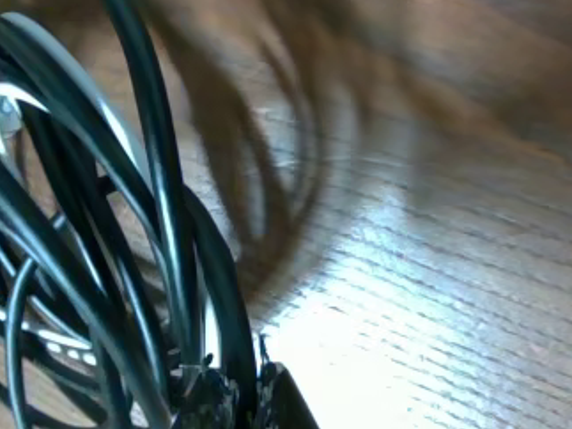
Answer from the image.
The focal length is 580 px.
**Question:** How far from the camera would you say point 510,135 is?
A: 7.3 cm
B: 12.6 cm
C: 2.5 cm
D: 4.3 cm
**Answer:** B

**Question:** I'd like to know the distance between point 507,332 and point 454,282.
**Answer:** 1.6 cm

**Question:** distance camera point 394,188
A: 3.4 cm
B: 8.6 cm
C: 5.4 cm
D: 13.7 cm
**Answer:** D

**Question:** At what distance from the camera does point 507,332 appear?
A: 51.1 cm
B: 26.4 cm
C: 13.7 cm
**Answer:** C

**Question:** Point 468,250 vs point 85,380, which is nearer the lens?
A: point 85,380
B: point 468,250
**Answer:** B

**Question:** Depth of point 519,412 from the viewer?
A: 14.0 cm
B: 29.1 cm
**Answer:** A

